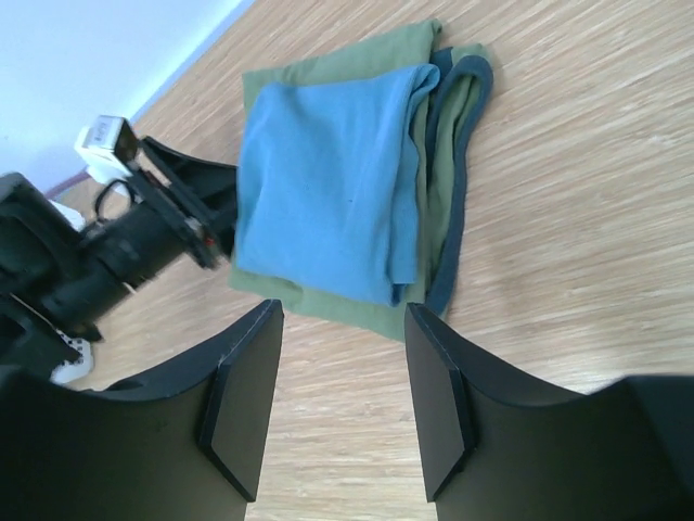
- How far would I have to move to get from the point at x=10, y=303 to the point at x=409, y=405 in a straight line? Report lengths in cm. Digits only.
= 28.5
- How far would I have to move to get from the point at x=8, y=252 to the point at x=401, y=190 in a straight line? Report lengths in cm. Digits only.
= 25.8
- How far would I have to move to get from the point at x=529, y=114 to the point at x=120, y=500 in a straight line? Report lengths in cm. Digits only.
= 29.8
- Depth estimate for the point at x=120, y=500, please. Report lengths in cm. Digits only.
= 5.3
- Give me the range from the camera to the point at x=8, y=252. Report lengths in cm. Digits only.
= 27.3
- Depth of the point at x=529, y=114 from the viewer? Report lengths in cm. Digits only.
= 27.8
